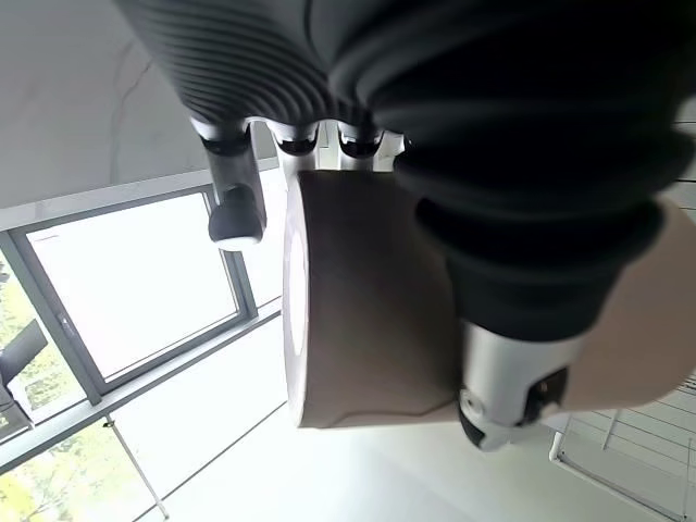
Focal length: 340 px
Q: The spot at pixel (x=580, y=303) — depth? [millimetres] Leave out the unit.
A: 65
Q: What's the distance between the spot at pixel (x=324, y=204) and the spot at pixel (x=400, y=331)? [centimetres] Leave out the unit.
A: 4.4
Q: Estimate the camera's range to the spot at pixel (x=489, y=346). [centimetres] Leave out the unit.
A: 8.1
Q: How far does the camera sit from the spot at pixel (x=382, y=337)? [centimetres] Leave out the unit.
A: 9.7
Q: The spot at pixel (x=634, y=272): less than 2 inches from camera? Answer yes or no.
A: No
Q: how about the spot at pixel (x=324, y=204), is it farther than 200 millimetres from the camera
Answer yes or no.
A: No
